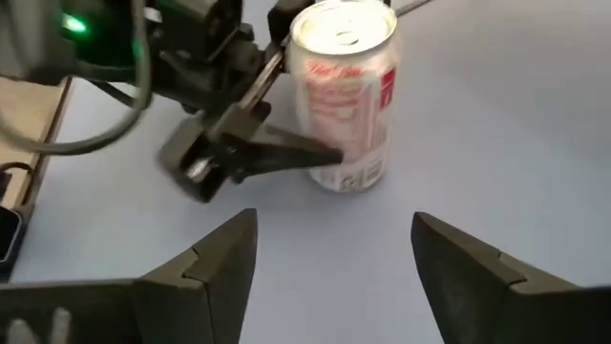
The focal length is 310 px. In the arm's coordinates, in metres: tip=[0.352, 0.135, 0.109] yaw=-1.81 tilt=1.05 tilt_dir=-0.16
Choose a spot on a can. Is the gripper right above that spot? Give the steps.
Can: pixel (346, 96)
Going straight down, the gripper lands at: (349, 313)
Error right in the image ~ 0.008 m
Error up in the image ~ 0.082 m
Image right, in the arm's axes = (cos(yaw), sin(yaw)) = (cos(-1.81), sin(-1.81)) = (-0.237, -0.972)
Image up, in the arm's axes = (-sin(yaw), cos(yaw)) = (0.972, -0.237)
Move = error right * image right + error up * image up = 0.008 * (-0.237, -0.972) + 0.082 * (0.972, -0.237) = (0.078, -0.027) m
Goal = tip + move = (0.352, 0.135) + (0.078, -0.027) = (0.430, 0.108) m
Length of the move = sqrt(0.078**2 + (-0.027)**2) = 0.083 m
Lined up (within 0.02 m)? 0.083 >= 0.02, so no
